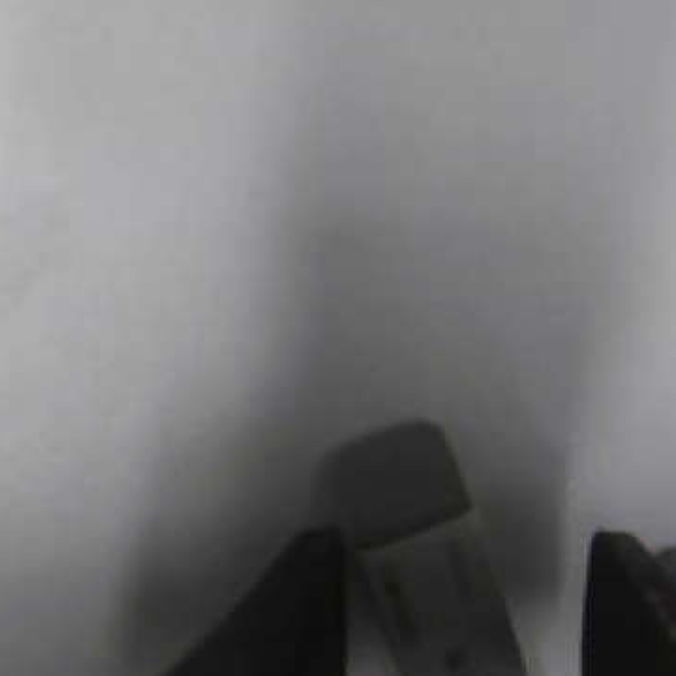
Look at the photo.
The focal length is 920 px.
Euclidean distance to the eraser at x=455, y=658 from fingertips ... 0.3 in.
